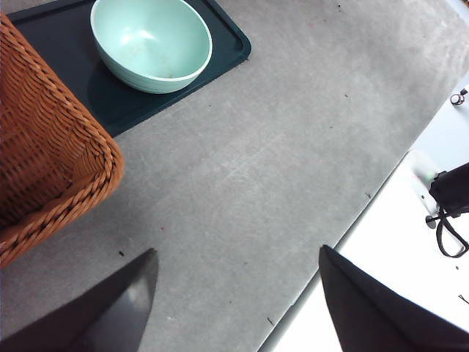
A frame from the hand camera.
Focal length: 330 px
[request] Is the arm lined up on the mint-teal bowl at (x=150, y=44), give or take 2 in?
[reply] Nope
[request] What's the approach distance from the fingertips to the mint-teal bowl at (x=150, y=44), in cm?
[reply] 31.8 cm
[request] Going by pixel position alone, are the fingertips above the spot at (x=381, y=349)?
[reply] Yep
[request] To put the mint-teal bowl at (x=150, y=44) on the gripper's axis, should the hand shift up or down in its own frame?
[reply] Up
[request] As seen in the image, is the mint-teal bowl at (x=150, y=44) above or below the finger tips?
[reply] Above
